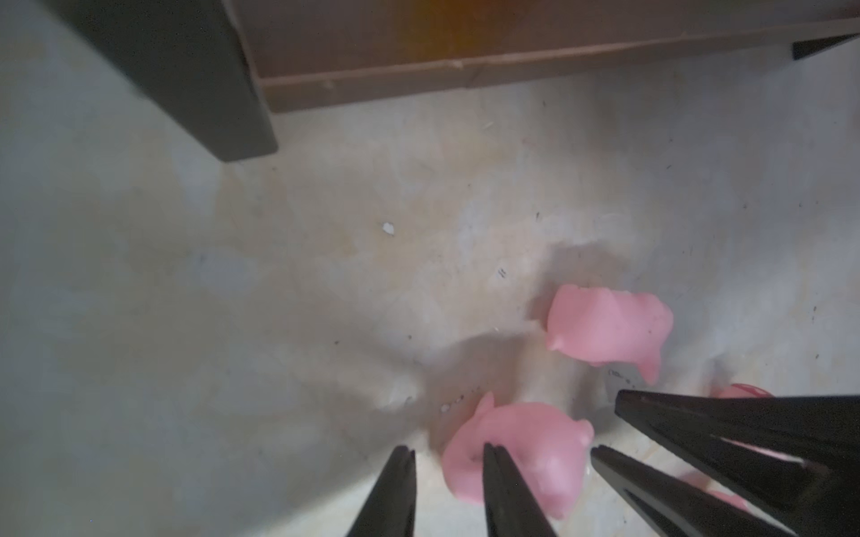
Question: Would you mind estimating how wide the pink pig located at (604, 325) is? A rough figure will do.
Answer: Around 26 mm, I'd say.

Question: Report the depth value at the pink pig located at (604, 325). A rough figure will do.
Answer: 100 mm.

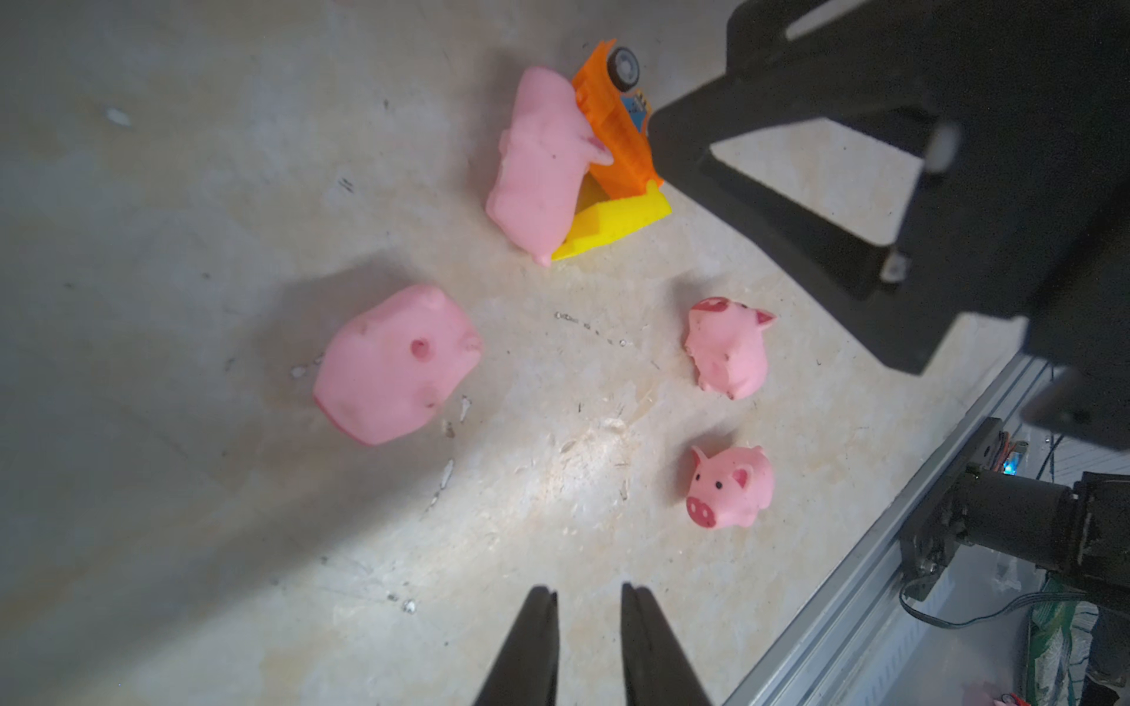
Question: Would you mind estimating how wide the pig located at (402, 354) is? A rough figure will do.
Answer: Around 41 mm, I'd say.

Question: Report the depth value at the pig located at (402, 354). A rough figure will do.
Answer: 100 mm.

